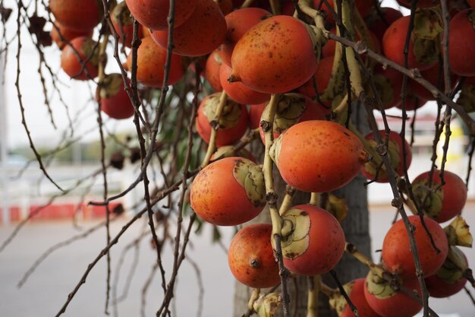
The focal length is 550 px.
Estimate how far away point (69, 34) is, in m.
0.54
